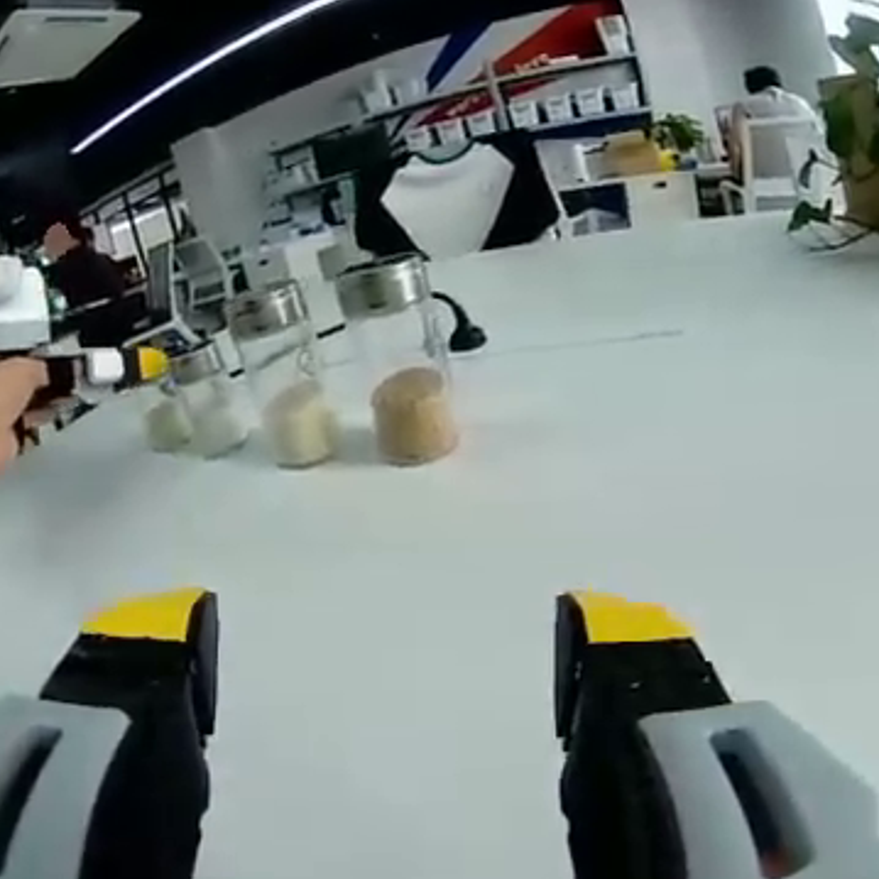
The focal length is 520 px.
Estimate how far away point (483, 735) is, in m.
0.14
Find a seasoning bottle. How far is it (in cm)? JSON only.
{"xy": [383, 295], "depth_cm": 29.3}
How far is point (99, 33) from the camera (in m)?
2.39
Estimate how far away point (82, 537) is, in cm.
32.9
